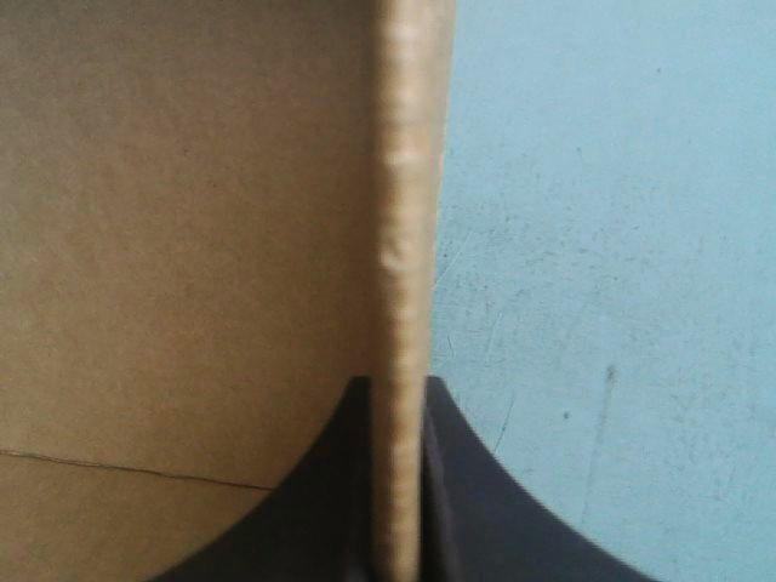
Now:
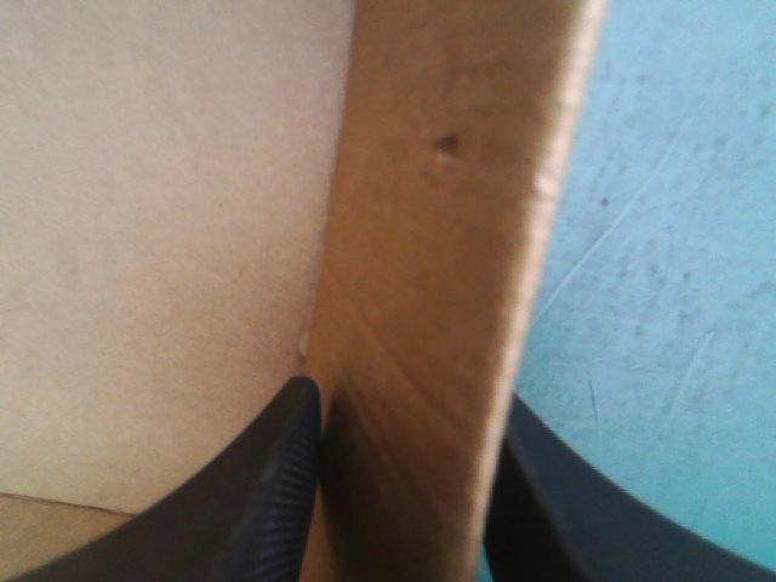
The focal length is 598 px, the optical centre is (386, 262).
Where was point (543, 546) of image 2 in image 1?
on the gripper
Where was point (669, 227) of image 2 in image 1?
[477, 265]
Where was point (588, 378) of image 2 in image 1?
[447, 334]
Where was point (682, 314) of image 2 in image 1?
[487, 303]
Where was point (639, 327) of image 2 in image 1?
[468, 310]
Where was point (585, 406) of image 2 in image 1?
[447, 348]
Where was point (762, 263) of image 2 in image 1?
[519, 280]
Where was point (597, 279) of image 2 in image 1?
[447, 287]
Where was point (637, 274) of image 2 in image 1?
[465, 285]
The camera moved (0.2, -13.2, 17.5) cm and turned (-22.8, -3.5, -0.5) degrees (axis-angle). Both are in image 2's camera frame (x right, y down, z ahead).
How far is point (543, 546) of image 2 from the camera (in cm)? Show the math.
In image 1: it moves with the camera, so can't triangulate
Depth ~ 7.3 cm
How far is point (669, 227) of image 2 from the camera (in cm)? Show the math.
In image 1: (477, 265)
Lens distortion: small
Corrected for the turn = (477, 265) rotated by (22.8, 3.5, 0.5) degrees = (526, 14)
Disparity in y = 14 - 227 = -213 px
Pixels from centre = 14 - 262 = -248 px
Depth = (focal length * move down - pixels from centre * move ahead) / disparity = (598 * (-13.2) - (-248) * 17.5) / (-213) = (-7893.6 - (-4340)) / (-213) = -3553.6 / (-213) = 16.7 cm
